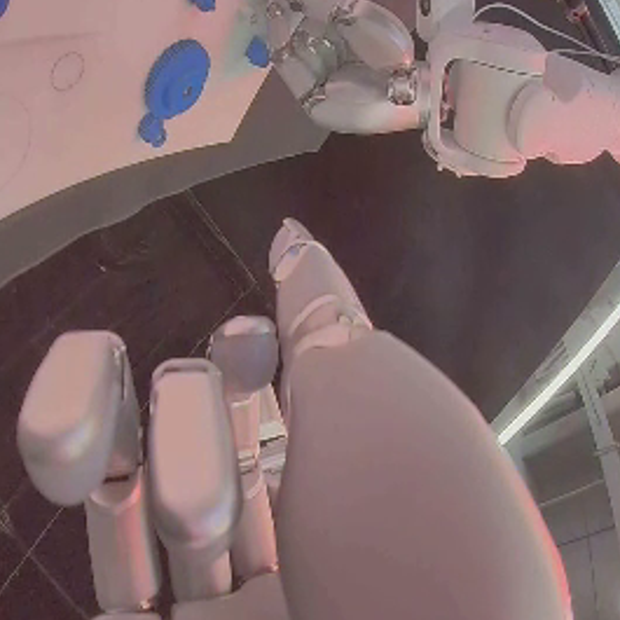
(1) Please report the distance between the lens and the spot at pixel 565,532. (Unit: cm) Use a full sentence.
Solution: The range from the camera to the spot at pixel 565,532 is 177.3 centimeters.
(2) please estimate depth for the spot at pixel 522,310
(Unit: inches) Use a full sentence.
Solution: Relative to the camera, the spot at pixel 522,310 sits at a depth of 41.3 inches.
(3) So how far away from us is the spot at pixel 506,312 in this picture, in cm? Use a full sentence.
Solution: The depth of the spot at pixel 506,312 is 105.7 centimeters.
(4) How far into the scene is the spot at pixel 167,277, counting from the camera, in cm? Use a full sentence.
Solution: The range from the camera to the spot at pixel 167,277 is 78.4 centimeters.
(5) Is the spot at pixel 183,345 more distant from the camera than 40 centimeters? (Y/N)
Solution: Y
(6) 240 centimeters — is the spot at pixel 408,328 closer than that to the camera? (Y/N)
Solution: Y
